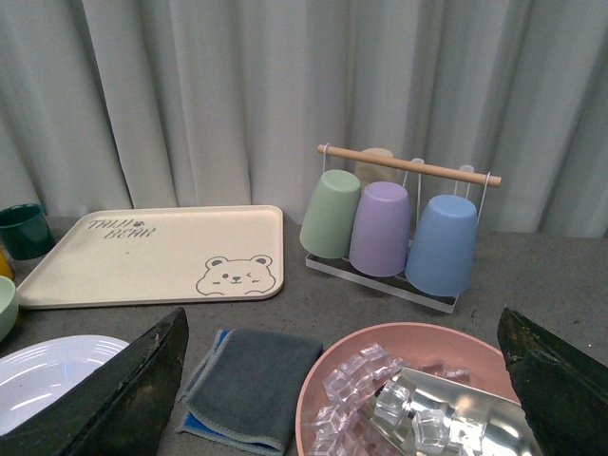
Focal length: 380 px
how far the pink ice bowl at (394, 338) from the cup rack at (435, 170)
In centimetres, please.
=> 25.7cm
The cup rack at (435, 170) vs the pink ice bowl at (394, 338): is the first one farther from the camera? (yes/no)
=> yes
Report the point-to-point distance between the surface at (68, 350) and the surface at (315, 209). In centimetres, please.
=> 34.1cm
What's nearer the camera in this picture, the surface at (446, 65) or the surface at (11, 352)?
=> the surface at (11, 352)
